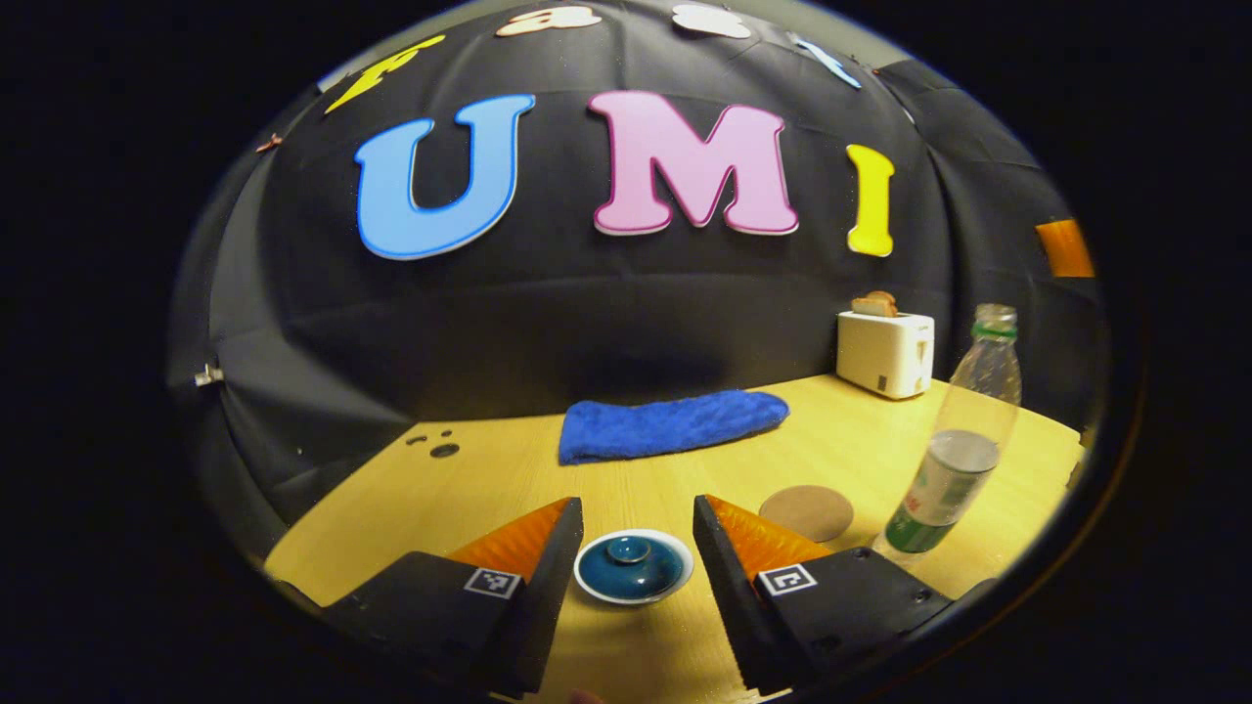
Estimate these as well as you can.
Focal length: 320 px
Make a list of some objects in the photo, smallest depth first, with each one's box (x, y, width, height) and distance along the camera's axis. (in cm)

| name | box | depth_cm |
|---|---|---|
| round brown coaster | [758, 485, 96, 58] | 23.2 |
| pink letter M | [589, 91, 209, 144] | 35.9 |
| white toaster | [835, 312, 99, 87] | 41.3 |
| bread slice | [852, 291, 46, 26] | 45.8 |
| blue towel | [559, 390, 230, 75] | 46.9 |

